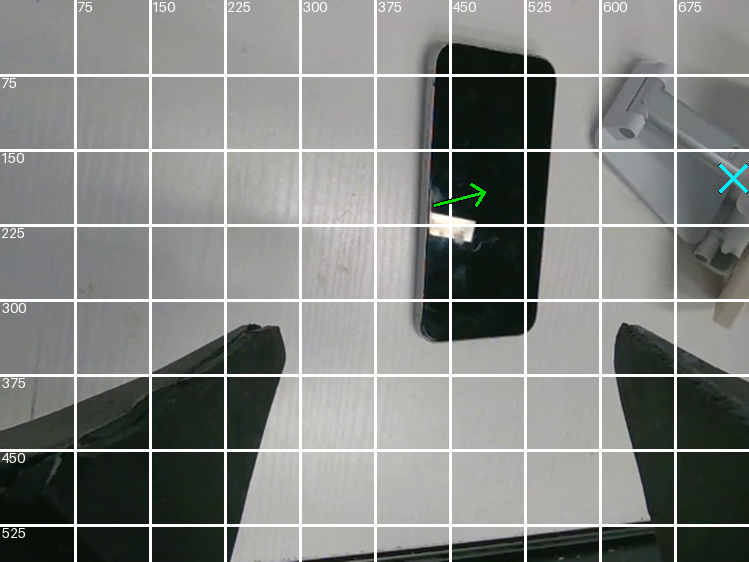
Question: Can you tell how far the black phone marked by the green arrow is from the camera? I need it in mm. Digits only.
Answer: 293

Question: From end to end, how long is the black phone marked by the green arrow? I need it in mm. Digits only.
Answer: 143

